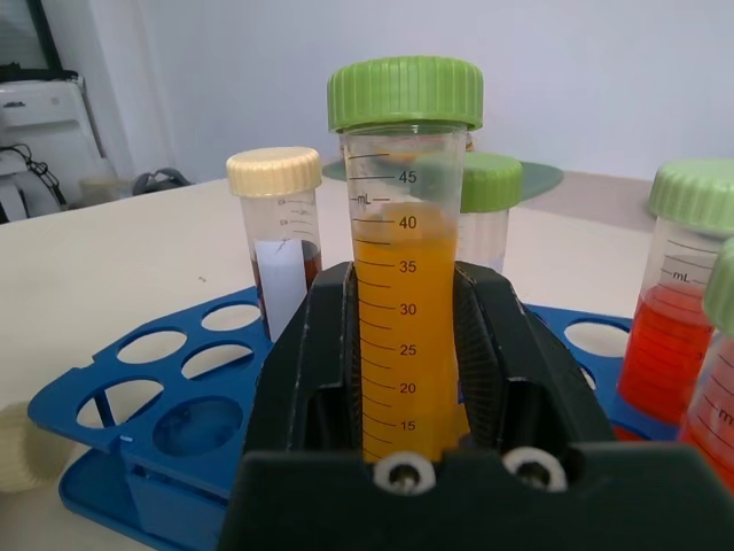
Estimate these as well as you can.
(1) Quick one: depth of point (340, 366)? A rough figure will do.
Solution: ~7 cm
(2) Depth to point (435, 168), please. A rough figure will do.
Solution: ~9 cm
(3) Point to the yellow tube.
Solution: (406, 310)
